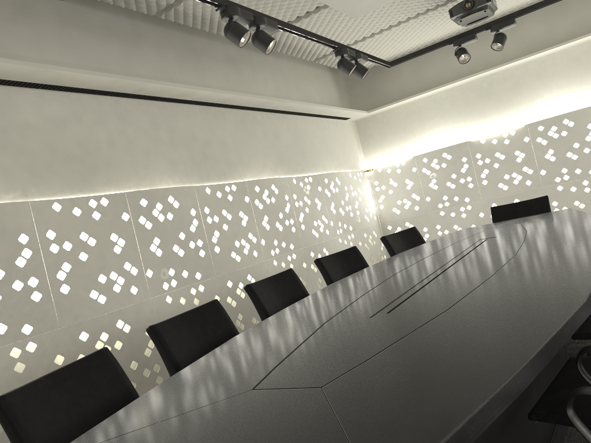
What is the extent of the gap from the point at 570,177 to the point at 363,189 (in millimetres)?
2103

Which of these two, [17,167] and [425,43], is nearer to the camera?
[17,167]

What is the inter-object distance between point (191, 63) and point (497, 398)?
11.8ft

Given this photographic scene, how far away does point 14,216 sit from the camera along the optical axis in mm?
2456

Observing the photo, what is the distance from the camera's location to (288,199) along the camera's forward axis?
452 cm

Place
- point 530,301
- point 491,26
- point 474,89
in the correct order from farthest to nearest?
point 474,89, point 491,26, point 530,301

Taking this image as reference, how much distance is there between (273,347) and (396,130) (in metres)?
4.87

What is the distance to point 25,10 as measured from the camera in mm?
2807

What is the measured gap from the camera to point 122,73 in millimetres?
3296

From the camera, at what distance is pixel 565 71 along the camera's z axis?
16.4ft

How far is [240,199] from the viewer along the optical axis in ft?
13.0

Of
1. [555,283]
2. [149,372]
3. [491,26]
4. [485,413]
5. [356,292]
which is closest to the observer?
[485,413]

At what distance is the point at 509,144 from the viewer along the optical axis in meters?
5.22

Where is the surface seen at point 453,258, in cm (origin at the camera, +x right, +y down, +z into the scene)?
(74, 18, 241)

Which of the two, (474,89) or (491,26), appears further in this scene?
(474,89)

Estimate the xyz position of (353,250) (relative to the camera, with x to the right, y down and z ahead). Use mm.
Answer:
(375, 185, 3310)

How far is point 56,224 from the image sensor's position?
2.65m

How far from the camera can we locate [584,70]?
16.1 ft

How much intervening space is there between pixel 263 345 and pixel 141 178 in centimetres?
203

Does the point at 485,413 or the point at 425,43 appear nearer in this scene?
the point at 485,413

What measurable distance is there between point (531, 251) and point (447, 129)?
12.6ft

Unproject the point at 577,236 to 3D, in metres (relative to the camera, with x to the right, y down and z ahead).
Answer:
(1.20, 0.06, 2.18)

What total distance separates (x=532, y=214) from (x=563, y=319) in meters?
2.97
